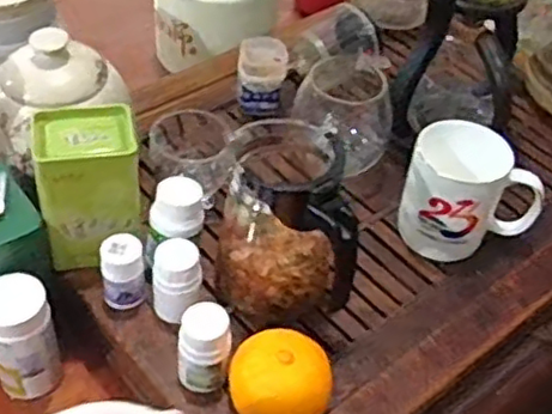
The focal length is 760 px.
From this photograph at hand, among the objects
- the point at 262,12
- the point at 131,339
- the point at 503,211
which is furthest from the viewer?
the point at 262,12

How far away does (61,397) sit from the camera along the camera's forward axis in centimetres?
64.1

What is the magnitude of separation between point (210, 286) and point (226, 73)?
0.846 feet

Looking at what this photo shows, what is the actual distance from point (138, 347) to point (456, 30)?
42.6 cm

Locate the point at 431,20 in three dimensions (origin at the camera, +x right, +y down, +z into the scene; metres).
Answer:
(0.137, -0.164, 0.670)

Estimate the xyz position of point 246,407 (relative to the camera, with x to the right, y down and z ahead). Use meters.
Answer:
(-0.020, 0.135, 0.511)

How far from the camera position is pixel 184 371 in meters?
0.547

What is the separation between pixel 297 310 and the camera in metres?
0.604

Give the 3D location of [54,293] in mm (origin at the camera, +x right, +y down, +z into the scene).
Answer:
(-192, 75, 660)

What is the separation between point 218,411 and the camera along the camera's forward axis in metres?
0.547

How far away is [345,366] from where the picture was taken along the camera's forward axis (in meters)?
0.586

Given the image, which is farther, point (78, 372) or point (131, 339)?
point (78, 372)

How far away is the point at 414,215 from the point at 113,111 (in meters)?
0.266

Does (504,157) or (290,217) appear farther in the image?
(504,157)

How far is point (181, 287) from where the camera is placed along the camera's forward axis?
1.874ft

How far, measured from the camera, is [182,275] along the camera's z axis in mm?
566

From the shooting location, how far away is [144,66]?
957 millimetres

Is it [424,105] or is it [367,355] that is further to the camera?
[424,105]

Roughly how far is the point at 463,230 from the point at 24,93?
1.242 feet

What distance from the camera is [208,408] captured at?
0.550 metres

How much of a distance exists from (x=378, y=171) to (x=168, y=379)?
30.6cm

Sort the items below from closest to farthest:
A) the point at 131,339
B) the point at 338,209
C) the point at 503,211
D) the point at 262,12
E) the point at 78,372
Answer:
1. the point at 338,209
2. the point at 131,339
3. the point at 78,372
4. the point at 503,211
5. the point at 262,12

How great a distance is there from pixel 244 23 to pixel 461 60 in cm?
24.4
